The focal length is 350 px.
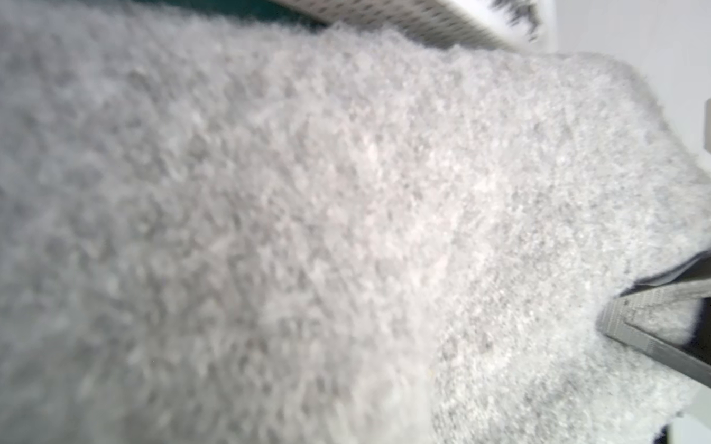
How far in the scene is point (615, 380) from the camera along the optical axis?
17.4 cm

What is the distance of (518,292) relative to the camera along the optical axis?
0.145 m

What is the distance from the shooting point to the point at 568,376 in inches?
6.40

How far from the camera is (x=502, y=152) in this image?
0.129 metres

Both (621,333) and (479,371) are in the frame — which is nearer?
(479,371)

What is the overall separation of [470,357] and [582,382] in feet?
0.243

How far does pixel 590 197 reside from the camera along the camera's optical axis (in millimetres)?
167

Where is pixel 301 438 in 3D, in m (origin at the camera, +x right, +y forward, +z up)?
(-0.010, 0.060, -0.036)

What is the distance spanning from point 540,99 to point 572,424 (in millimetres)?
132

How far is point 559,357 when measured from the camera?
0.160 metres

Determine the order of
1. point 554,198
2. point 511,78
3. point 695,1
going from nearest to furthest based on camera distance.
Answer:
1. point 511,78
2. point 554,198
3. point 695,1

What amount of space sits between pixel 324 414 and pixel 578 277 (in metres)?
0.143

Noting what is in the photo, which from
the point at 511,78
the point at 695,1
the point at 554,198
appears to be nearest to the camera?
the point at 511,78

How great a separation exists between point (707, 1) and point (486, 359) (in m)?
0.695

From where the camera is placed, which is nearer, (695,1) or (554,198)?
(554,198)

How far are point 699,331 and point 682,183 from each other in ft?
0.232

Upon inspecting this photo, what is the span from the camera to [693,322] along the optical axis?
18.7 cm

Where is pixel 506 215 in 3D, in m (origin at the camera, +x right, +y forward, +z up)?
(0.057, 0.139, 0.002)

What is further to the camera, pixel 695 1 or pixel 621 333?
pixel 695 1

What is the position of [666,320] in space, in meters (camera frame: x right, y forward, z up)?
(0.151, 0.181, -0.046)

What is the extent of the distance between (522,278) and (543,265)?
0.013 m

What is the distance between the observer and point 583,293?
0.165 m

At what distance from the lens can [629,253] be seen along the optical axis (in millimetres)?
181
